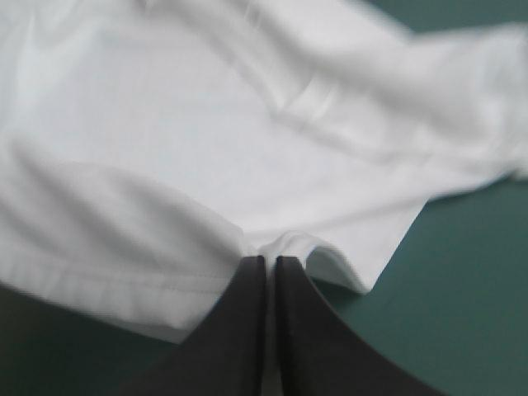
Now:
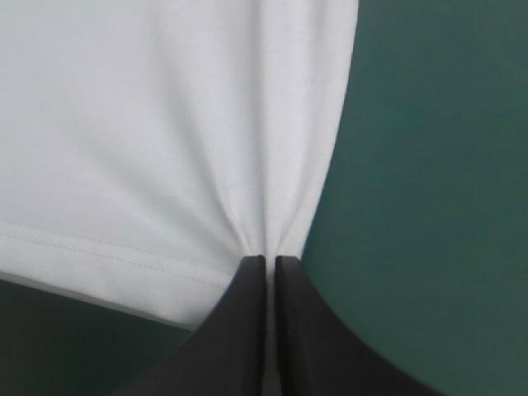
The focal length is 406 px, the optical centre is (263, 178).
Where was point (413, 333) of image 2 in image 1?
out of view
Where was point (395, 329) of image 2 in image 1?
out of view
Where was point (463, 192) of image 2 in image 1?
out of view
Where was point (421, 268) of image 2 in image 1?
out of view
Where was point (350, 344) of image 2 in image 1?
on the gripper
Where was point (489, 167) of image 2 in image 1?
out of view
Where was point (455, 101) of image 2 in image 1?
out of view
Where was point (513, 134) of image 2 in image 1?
out of view
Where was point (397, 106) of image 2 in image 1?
out of view
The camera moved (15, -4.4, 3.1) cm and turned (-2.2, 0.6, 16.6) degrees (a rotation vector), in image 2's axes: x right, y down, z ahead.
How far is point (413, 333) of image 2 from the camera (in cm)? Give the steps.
Same point in image 1: out of view, so can't triangulate
Estimated depth: about 23.9 cm
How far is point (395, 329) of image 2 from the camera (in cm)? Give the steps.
Same point in image 1: out of view, so can't triangulate
Estimated depth: about 24.1 cm
